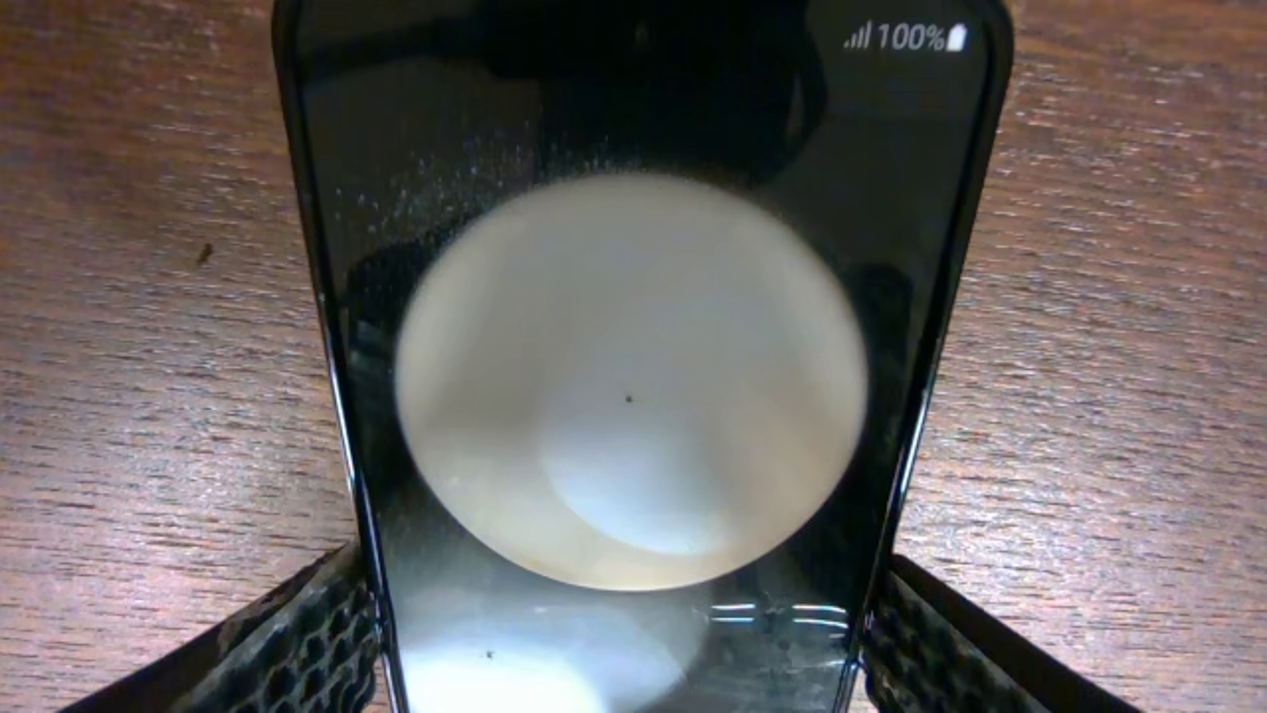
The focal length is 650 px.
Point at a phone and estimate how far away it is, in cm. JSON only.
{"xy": [816, 105], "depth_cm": 6.4}
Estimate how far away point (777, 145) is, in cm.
6.5
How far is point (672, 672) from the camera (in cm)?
9.6
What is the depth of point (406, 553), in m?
0.087
